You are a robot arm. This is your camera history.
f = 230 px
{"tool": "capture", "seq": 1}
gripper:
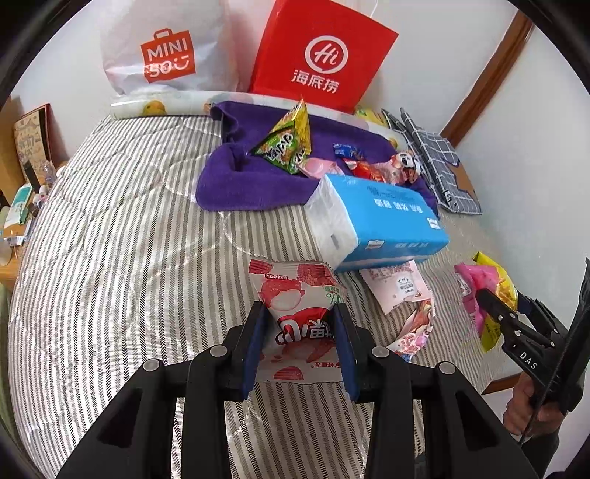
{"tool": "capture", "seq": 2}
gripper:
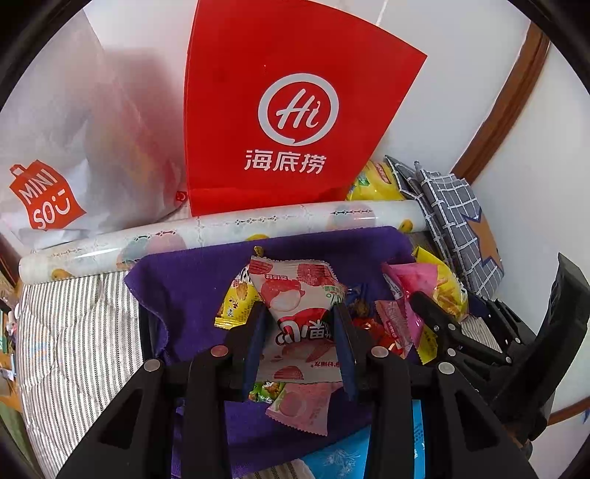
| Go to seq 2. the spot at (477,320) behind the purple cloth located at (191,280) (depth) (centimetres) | 9.1 |
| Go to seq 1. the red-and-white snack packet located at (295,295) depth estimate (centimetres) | 11.4 |
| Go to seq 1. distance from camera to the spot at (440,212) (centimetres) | 40.2 |
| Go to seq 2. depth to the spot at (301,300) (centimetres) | 11.3 |
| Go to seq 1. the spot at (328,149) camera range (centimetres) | 35.7 |
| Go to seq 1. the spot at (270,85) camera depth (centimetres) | 34.9 |
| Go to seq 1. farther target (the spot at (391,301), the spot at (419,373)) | spot at (391,301) |
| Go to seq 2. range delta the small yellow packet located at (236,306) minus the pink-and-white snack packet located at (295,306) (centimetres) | 8.2 |
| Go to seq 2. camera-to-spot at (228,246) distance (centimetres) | 22.4 |
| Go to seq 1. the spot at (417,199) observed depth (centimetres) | 25.1 |
